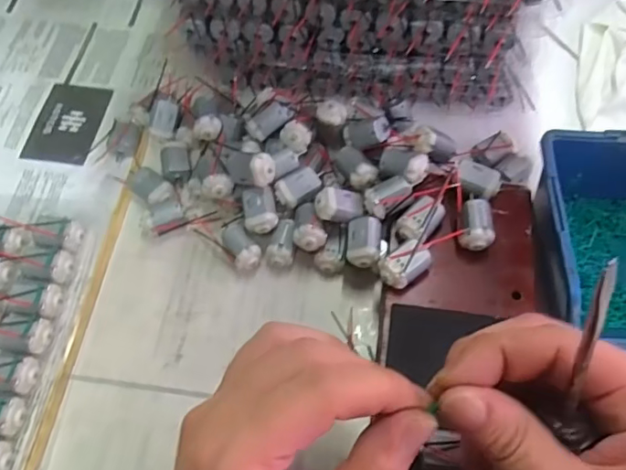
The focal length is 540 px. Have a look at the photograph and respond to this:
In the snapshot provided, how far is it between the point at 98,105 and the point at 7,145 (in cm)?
6.9

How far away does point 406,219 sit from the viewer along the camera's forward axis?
0.311 meters

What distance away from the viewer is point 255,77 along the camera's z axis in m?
0.402

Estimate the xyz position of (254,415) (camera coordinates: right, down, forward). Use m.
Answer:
(-0.020, 0.062, 0.186)

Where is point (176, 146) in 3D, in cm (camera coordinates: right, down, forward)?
(-9.2, -6.0, 36.6)

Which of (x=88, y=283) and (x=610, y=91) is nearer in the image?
(x=88, y=283)

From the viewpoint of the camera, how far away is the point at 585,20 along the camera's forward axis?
437 mm

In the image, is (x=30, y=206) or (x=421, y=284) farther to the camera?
(x=30, y=206)

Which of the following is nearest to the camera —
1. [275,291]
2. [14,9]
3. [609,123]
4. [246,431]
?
[246,431]

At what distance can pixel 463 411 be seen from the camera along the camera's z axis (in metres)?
0.190

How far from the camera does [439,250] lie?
32.0 cm

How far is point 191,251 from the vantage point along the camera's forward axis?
34.9 centimetres

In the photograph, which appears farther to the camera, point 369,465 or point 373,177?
point 373,177

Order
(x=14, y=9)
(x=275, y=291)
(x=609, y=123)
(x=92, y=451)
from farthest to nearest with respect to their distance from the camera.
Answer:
1. (x=14, y=9)
2. (x=609, y=123)
3. (x=275, y=291)
4. (x=92, y=451)

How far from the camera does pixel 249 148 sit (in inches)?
13.75

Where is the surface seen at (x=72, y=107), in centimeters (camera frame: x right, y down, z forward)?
(-18.0, -9.5, 40.5)

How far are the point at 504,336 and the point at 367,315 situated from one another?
0.138 metres

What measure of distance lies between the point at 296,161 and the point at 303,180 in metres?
0.016

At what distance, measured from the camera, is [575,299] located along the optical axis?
0.880ft

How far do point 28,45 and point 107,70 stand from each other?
0.074m

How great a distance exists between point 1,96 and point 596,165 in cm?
42.2

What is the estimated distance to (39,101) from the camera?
1.339ft

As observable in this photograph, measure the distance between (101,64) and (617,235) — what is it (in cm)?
39.4
